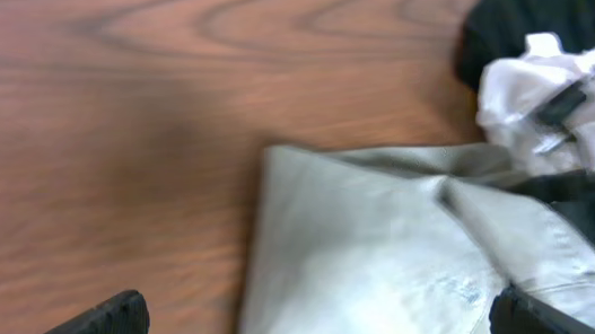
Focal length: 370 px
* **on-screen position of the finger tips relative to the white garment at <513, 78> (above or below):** below
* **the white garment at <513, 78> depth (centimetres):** 39.9
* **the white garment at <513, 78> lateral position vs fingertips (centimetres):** 21.0 right
